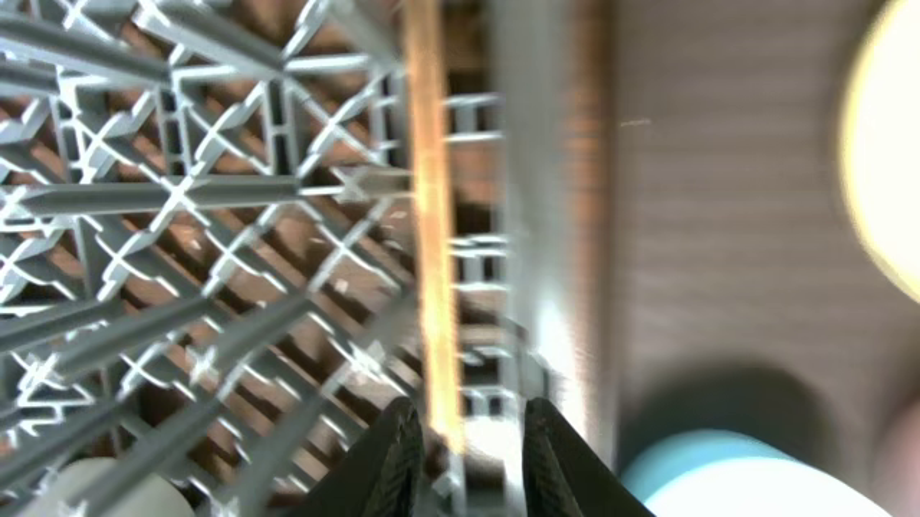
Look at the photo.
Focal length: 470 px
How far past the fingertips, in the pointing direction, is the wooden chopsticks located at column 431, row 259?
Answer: around 11.0 centimeters
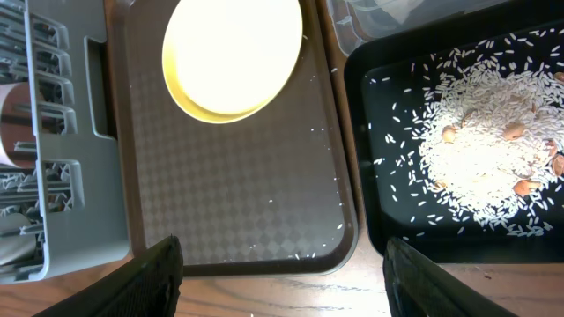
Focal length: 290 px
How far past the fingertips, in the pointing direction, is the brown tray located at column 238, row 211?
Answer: around 20.0 centimeters
